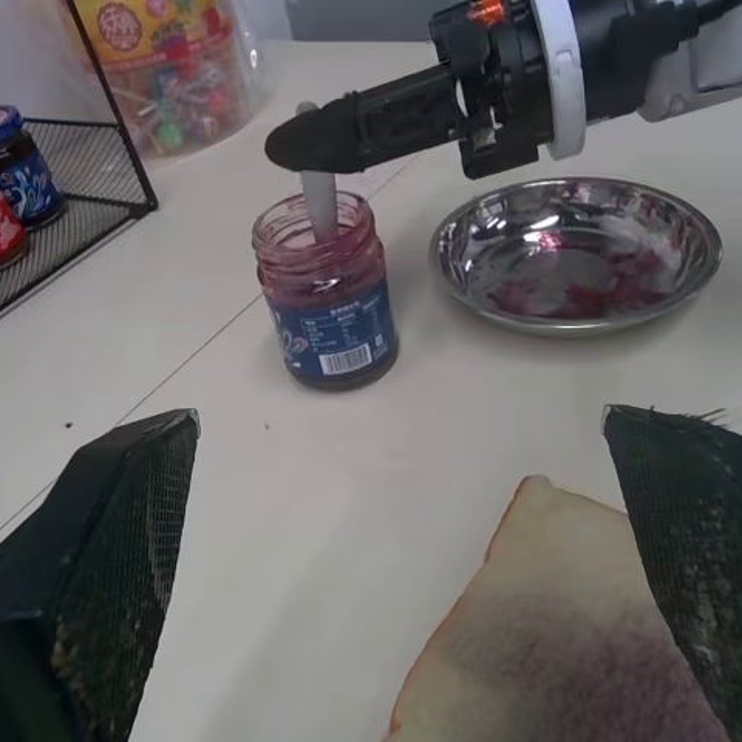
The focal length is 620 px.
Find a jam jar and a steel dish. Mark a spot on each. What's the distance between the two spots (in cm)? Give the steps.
Jam jar: at (326, 292), depth ≈ 26.1 cm
Steel dish: at (575, 254), depth ≈ 34.2 cm
Offset in the image plane ≈ 13.9 cm
Depth offset = 34.2 − 26.1 = 8.1 cm
Straight-line distance = √(offset in the image plane² + depth offset²) = √(13.9² + 8.1²) = 16.1 cm
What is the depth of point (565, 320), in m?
0.284
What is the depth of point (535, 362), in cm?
29.3
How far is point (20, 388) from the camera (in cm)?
35.5
